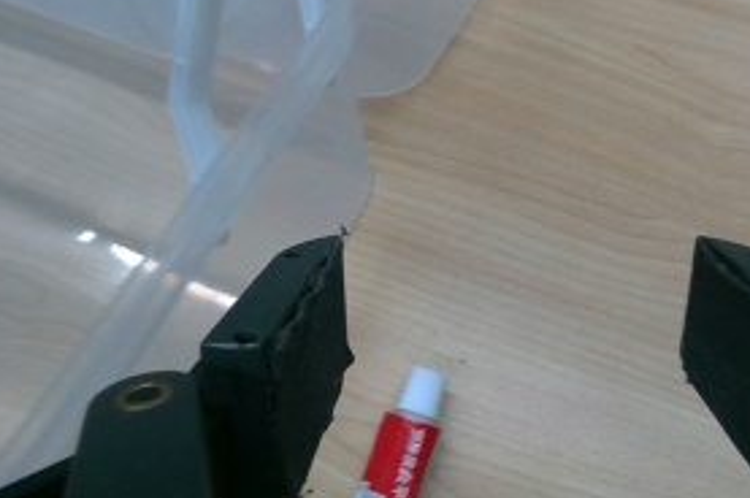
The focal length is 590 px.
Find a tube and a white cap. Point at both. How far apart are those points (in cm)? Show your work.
Tube: at (412, 450), depth ≈ 19.7 cm
White cap: at (421, 401), depth ≈ 20.8 cm
Difference in the image plane ≈ 1.4 cm
Depth difference = 20.8 - 19.7 = 1.1 cm
Straight-line distance = √(difference in the image plane² + depth difference²) = √(1.4² + 1.1²) = 1.8 cm
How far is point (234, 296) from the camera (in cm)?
23.9
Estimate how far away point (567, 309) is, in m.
0.238
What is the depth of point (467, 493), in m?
0.206
